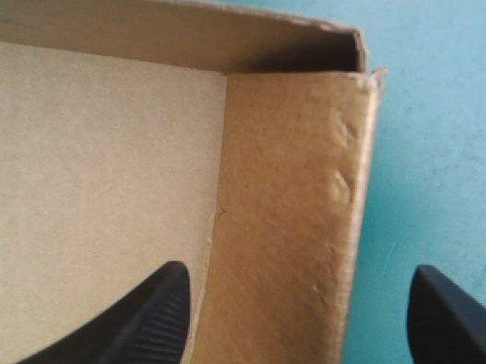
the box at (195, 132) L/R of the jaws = left
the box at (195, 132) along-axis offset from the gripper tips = 8.6 cm
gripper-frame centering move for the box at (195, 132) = left by 4.4 cm, up by 2.2 cm
